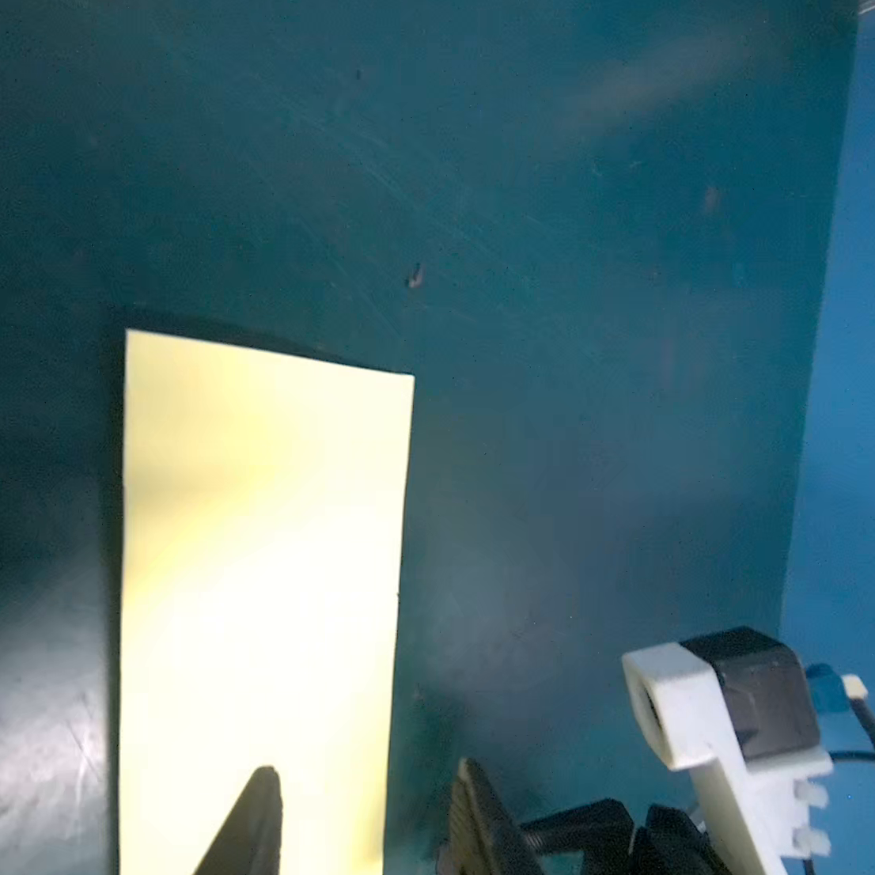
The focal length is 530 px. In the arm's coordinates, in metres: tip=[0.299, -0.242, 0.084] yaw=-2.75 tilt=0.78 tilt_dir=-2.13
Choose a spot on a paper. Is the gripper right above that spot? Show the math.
Paper: pixel (266, 574)
Where the gripper would land: (202, 643)
Gap right in the image ≈ 0.018 m
Gap up in the image ≈ 0.015 m
Image right, in the arm's axes = (cos(yaw), sin(yaw)) = (cos(-2.75), sin(-2.75)) = (-0.924, -0.382)
Image up, in the arm's axes = (-sin(yaw), cos(yaw)) = (0.382, -0.924)
Move = gap right × image right + gap up × image up = 0.018 × (-0.924, -0.382) + 0.015 × (0.382, -0.924) = (-0.011, -0.021) m
Goal = tip + move = (0.299, -0.242) + (-0.011, -0.021) = (0.288, -0.263) m
Length of the move = √((-0.011)² + (-0.021)²) = 0.024 m
Lined up (within 0.02 m)? 0.024 ≥ 0.02, so no
